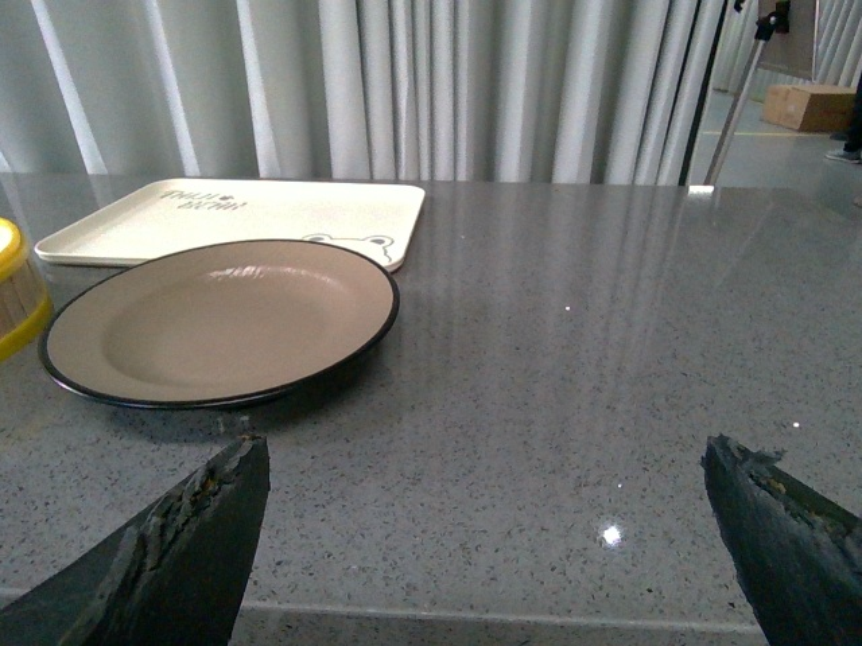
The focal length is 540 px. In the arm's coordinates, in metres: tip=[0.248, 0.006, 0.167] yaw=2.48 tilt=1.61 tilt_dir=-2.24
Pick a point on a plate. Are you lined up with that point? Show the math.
Plate: at (229, 323)
Going straight down, the gripper lands: below the picture
Offset right in the picture ≈ -0.159 m
Offset up in the picture ≈ 0.271 m
Picture right, in the arm's axes = (cos(yaw), sin(yaw)) = (cos(2.48), sin(2.48)) = (-0.789, 0.614)
Picture up, in the arm's axes = (-sin(yaw), cos(yaw)) = (-0.614, -0.789)
Move = offset right * picture right + offset up * picture up = -0.159 * (-0.789, 0.614) + 0.271 * (-0.614, -0.789) = (-0.041, -0.311) m
New position = tip + move = (0.248, 0.006) + (-0.041, -0.311) = (0.207, -0.305) m
Distance to move = sqrt((-0.041)^2 + (-0.311)^2) = 0.314 m
Lined up (within 0.02 m)? 0.314 >= 0.02, so no
